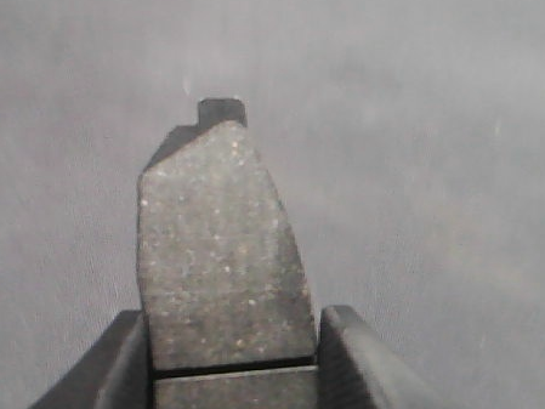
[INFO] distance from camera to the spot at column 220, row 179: 0.125 m.
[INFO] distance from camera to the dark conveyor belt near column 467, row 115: 0.533 m.
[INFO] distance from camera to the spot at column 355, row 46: 0.562 m.
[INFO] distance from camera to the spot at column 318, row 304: 0.380 m.
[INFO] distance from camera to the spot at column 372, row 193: 0.450 m.
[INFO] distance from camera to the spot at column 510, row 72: 0.591 m.
